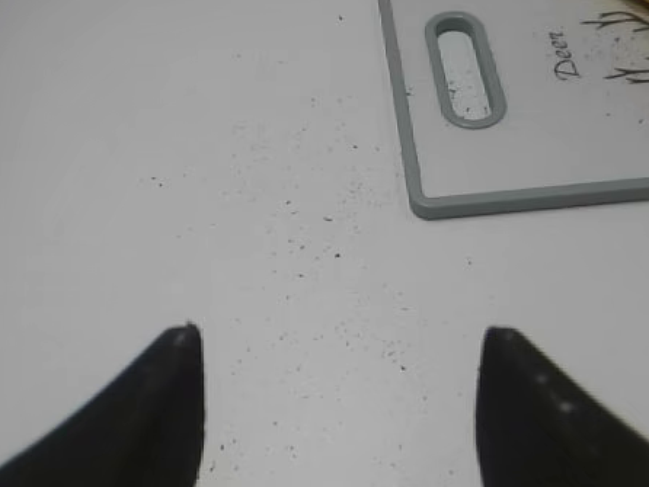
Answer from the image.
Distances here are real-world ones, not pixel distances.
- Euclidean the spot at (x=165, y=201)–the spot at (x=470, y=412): 21.1 cm
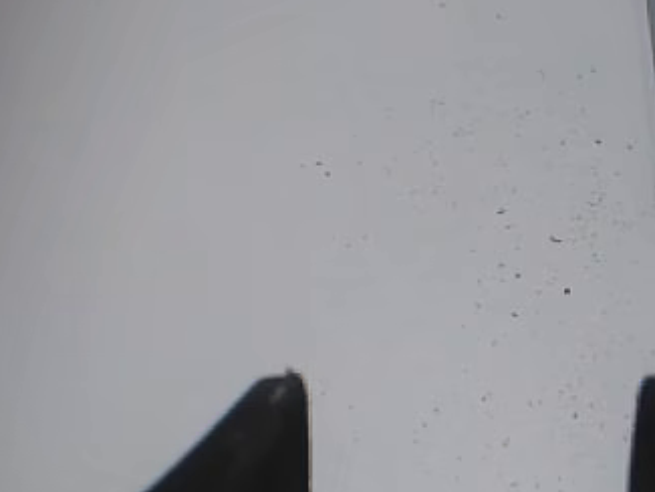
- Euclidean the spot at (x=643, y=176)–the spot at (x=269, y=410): 33.4 cm
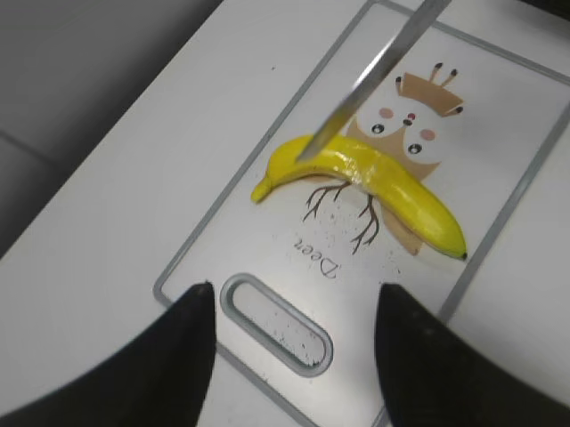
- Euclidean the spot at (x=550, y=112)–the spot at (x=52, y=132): 48.3 cm
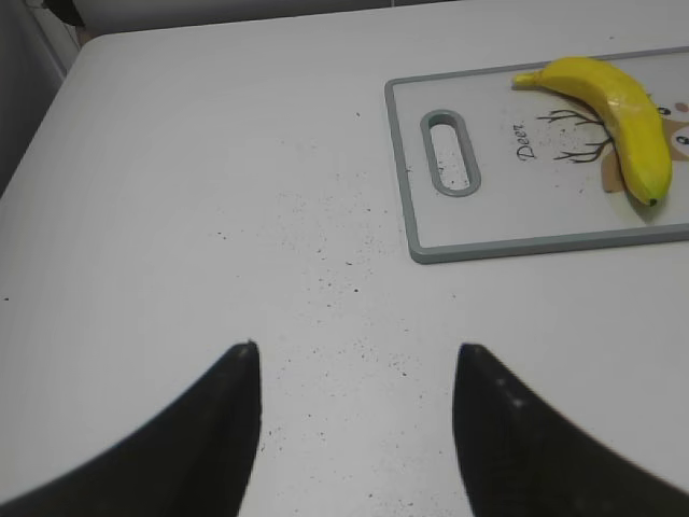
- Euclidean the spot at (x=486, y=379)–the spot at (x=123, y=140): 50.8 cm
